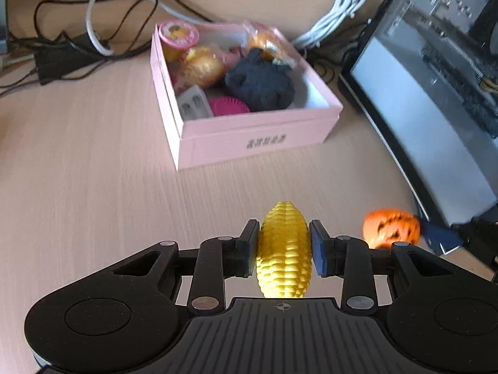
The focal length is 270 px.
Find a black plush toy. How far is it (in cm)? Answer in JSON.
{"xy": [260, 83], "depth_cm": 29.7}
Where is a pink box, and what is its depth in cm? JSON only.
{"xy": [253, 138], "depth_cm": 27.6}
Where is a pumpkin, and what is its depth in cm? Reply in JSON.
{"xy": [390, 228], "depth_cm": 20.6}
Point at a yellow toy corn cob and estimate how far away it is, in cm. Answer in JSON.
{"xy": [285, 250], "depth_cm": 12.2}
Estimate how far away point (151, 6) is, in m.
0.32
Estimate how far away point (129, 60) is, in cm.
32.9
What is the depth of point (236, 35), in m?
0.37
